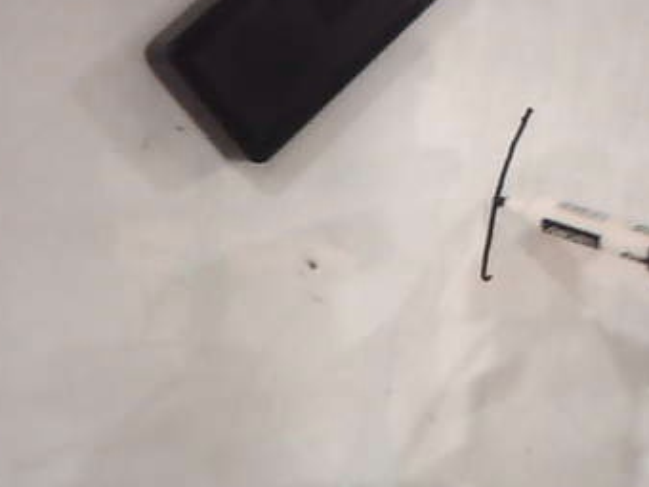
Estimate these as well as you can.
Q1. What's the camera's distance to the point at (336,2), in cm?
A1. 31.1 centimeters

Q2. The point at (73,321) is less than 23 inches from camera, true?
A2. Yes

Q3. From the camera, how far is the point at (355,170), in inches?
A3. 14.0 inches

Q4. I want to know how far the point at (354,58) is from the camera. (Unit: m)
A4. 0.317 meters

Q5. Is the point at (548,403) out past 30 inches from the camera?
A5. No

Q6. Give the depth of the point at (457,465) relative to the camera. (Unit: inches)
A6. 16.0 inches

